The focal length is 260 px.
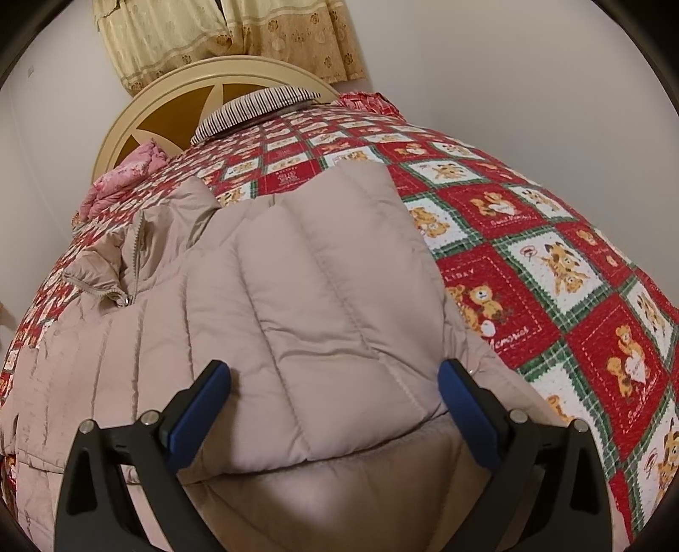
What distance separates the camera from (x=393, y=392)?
9.4 centimetres

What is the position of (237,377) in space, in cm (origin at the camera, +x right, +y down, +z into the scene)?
(-4.2, 4.1, 10.8)

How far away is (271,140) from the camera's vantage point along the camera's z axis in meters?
0.589

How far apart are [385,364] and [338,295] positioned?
40 mm

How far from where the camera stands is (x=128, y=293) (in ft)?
0.696

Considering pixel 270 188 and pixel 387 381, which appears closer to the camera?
pixel 387 381

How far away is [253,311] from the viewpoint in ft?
0.431

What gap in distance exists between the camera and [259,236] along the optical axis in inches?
6.41

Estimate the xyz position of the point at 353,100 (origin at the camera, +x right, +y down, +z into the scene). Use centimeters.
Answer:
(12.2, -98.9, 110.7)

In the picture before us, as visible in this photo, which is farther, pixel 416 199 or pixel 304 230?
pixel 416 199

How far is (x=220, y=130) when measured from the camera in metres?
0.934

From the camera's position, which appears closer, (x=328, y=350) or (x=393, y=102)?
(x=328, y=350)

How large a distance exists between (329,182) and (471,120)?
4.808ft

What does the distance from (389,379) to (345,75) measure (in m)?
1.632

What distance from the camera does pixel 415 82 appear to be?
1.231m

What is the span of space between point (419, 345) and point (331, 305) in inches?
1.71

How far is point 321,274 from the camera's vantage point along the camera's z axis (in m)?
0.131
